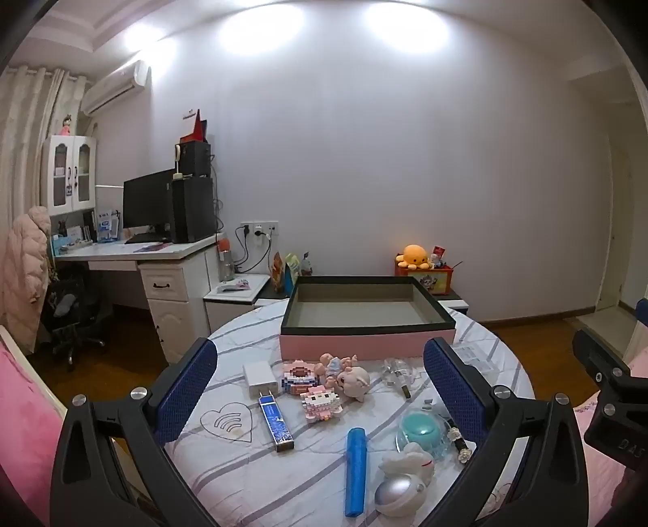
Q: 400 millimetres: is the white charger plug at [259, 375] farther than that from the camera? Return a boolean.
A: False
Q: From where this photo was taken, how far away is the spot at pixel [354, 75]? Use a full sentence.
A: In camera coordinates, the spot at pixel [354, 75] has a depth of 1221 millimetres.
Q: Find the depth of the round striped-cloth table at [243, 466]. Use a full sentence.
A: In this image, the depth of the round striped-cloth table at [243, 466] is roughly 183 millimetres.
